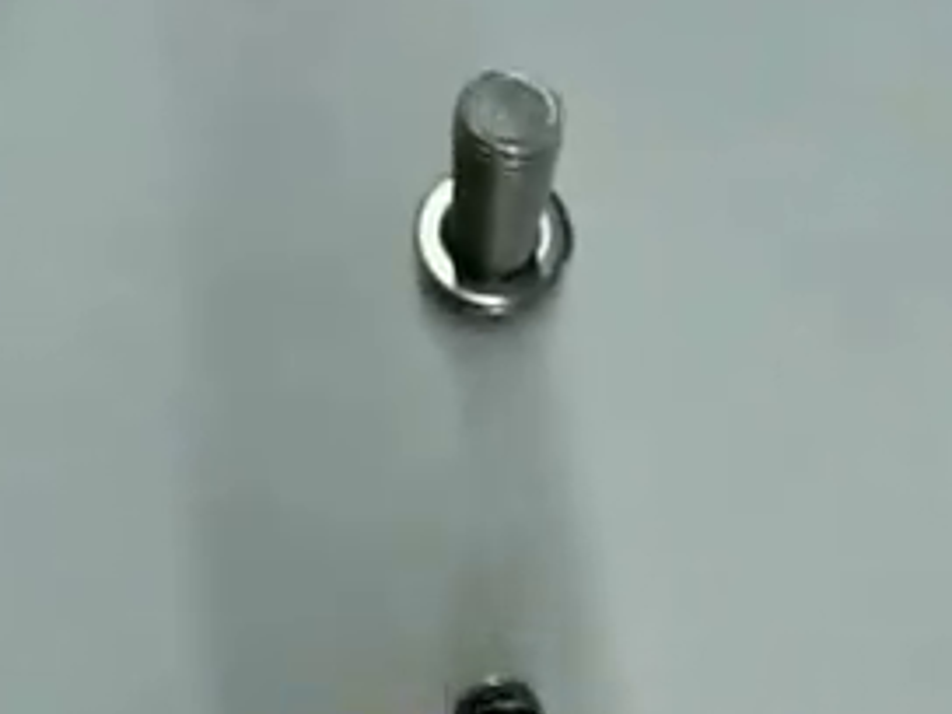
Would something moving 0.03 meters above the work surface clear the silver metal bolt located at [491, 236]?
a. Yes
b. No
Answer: b
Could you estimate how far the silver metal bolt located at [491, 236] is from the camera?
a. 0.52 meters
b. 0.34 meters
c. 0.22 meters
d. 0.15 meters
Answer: d
